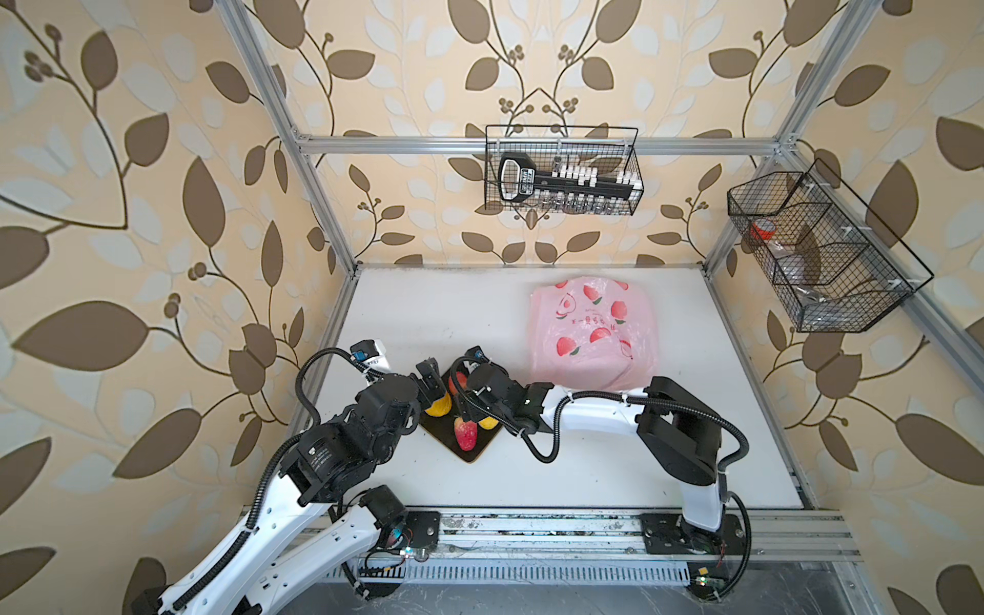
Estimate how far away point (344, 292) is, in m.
1.24
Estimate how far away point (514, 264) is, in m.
1.27
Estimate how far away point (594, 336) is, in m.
0.98
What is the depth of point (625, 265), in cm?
126.3
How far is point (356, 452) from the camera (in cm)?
46.5
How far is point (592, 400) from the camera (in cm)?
56.9
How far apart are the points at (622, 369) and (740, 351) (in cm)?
38.1
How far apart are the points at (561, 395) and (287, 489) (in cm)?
39.4
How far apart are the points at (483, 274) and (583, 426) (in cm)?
72.9
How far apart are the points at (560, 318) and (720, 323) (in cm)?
48.2
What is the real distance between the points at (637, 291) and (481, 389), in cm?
56.0
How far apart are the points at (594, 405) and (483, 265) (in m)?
0.78
